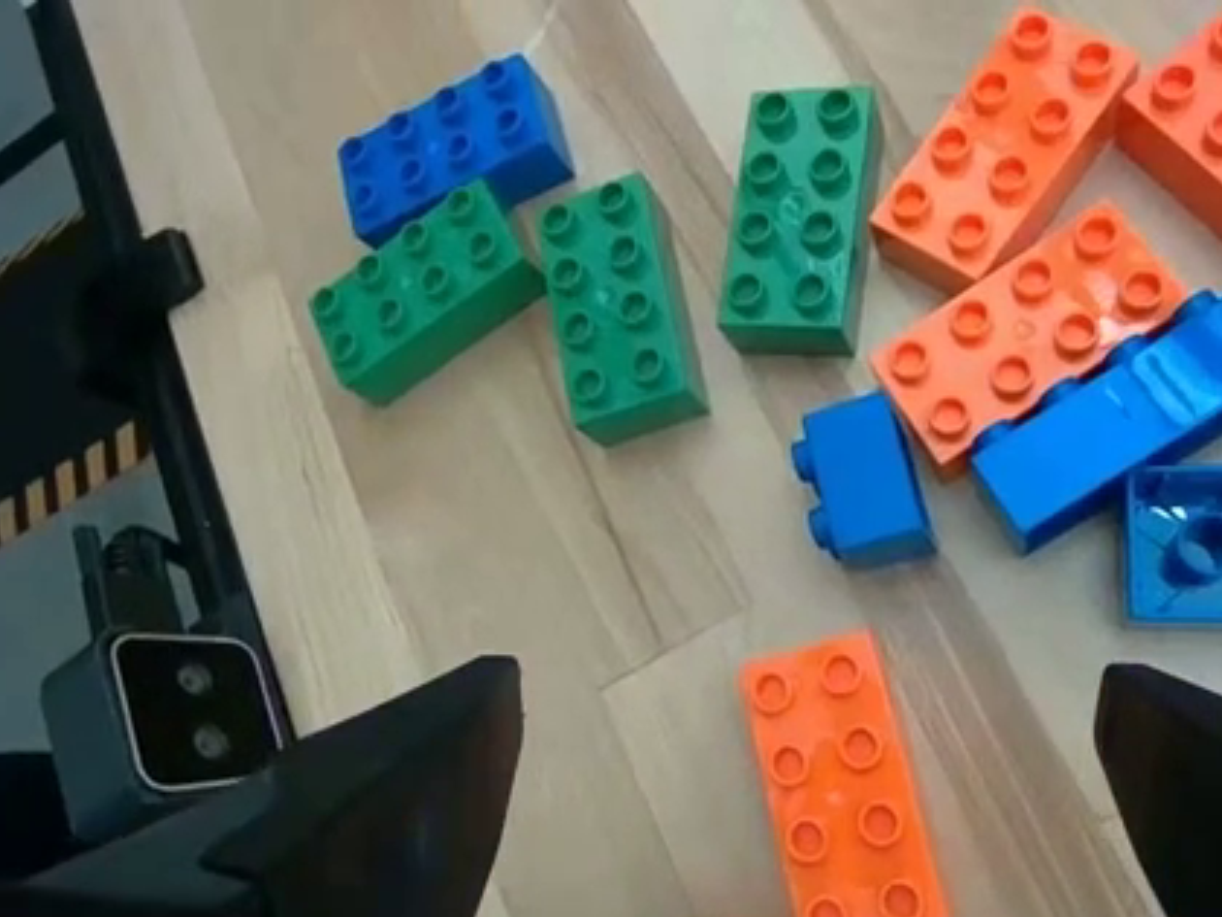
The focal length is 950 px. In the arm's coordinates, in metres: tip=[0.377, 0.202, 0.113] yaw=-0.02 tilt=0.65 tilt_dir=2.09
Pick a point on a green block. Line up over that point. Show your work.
Green block: pixel (795, 266)
Going straight down, the gripper lands at: (965, 698)
Error right in the picture ≈ -0.033 m
Error up in the picture ≈ 0.102 m
Picture right, in the arm's axes = (cos(yaw), sin(yaw)) = (cos(-0.02), sin(-0.02)) = (1.000, -0.020)
Picture up, in the arm's axes = (-sin(yaw), cos(yaw)) = (0.020, 1.000)
Move = error right × picture right + error up × picture up = -0.033 × (1.000, -0.020) + 0.102 × (0.020, 1.000) = (-0.031, 0.103) m
Target = tip + move = (0.377, 0.202) + (-0.031, 0.103) = (0.346, 0.305) m
Distance to move = √((-0.031)² + 0.103²) = 0.108 m
Lined up to begin with (within 0.02 m)? 0.108 ≥ 0.02, so no
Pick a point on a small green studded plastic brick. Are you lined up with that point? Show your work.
Small green studded plastic brick: pixel (446, 280)
Going straight down, the gripper lands at: (965, 698)
Error right in the picture ≈ -0.127 m
Error up in the picture ≈ 0.109 m
Picture right, in the arm's axes = (cos(yaw), sin(yaw)) = (cos(-0.02), sin(-0.02)) = (1.000, -0.020)
Picture up, in the arm's axes = (-sin(yaw), cos(yaw)) = (0.020, 1.000)
Move = error right × picture right + error up × picture up = -0.127 × (1.000, -0.020) + 0.109 × (0.020, 1.000) = (-0.125, 0.112) m
Target = tip + move = (0.377, 0.202) + (-0.125, 0.112) = (0.252, 0.314) m
Distance to move = √((-0.125)² + 0.112²) = 0.168 m
Lined up (within 0.02 m)? 0.168 ≥ 0.02, so no
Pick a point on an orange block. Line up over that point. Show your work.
Orange block: pixel (1022, 132)
Going straight down, the gripper lands at: (965, 698)
Error right in the picture ≈ 0.020 m
Error up in the picture ≈ 0.128 m
Picture right, in the arm's axes = (cos(yaw), sin(yaw)) = (cos(-0.02), sin(-0.02)) = (1.000, -0.020)
Picture up, in the arm's axes = (-sin(yaw), cos(yaw)) = (0.020, 1.000)
Move = error right × picture right + error up × picture up = 0.020 × (1.000, -0.020) + 0.128 × (0.020, 1.000) = (0.023, 0.128) m
Target = tip + move = (0.377, 0.202) + (0.023, 0.128) = (0.400, 0.330) m
Distance to move = √(0.023² + 0.128²) = 0.130 m
Lined up to begin with (within 0.02 m)? 0.130 ≥ 0.02, so no
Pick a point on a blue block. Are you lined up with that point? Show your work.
Blue block: pixel (1197, 376)
Going straight down, the gripper lands at: (965, 698)
Error right in the picture ≈ 0.051 m
Error up in the picture ≈ 0.061 m
Picture right, in the arm's axes = (cos(yaw), sin(yaw)) = (cos(-0.02), sin(-0.02)) = (1.000, -0.020)
Picture up, in the arm's axes = (-sin(yaw), cos(yaw)) = (0.020, 1.000)
Move = error right × picture right + error up × picture up = 0.051 × (1.000, -0.020) + 0.061 × (0.020, 1.000) = (0.052, 0.060) m
Target = tip + move = (0.377, 0.202) + (0.052, 0.060) = (0.429, 0.262) m
Distance to move = √(0.052² + 0.060²) = 0.079 m
Lined up (within 0.02 m)? 0.079 ≥ 0.02, so no
